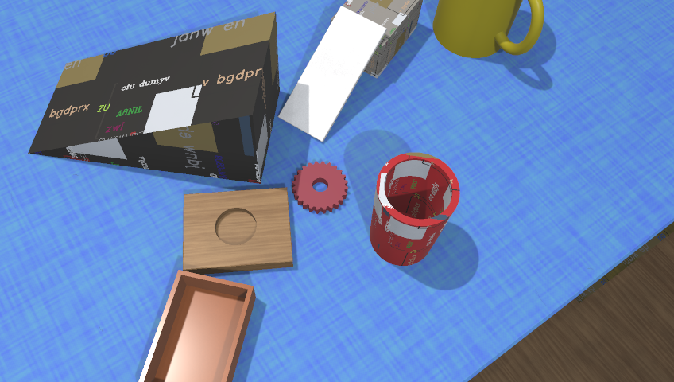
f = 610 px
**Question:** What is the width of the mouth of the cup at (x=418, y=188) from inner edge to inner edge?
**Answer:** approx. 0.046m

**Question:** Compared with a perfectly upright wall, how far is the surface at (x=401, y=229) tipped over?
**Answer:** approx. 2 degrees

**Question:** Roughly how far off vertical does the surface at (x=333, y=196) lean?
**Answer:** approx. 90 degrees

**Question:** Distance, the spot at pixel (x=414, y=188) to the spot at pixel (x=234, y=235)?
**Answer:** approx. 0.140m

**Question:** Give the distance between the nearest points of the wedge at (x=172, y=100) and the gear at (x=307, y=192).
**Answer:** approx. 0.026m

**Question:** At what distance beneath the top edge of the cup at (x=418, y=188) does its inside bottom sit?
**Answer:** approx. 0.077m

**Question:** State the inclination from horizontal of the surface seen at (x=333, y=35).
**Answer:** approx. 27 degrees

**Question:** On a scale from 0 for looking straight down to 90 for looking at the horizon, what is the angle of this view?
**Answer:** approx. 28 degrees

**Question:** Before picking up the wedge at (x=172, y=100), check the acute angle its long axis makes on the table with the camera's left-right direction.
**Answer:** approx. 7 degrees

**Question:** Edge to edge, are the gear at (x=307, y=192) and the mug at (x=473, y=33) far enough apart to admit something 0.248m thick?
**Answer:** no

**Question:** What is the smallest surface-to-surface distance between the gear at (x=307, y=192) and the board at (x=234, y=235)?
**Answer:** approx. 0.004m

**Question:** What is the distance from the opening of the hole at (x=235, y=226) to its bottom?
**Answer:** approx. 0.006m

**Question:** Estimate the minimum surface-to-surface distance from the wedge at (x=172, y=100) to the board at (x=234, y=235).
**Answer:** approx. 0.011m

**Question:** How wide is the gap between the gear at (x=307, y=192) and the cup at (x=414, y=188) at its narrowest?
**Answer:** approx. 0.028m

